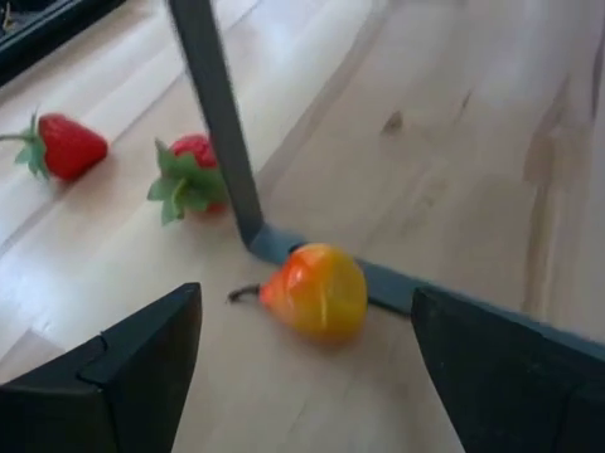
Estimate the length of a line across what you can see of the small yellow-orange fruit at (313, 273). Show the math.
Real size ≈ 2.9 cm
Edges: (288, 326), (328, 245)
Size in the image = √((328 − 288)² + (326 − 245)²) = 90 px
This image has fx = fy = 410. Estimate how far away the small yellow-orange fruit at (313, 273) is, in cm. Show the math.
Depth = focal length × real size / size in the image = 410 × 2.9 / 90 = 13.2 cm
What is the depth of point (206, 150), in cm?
17.4
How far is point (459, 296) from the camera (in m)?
0.143
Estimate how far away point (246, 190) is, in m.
0.153
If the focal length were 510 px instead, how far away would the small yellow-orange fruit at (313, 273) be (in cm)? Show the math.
Depth = focal length × real size / size in the image = 510 × 2.9 / 90 = 16.4 cm
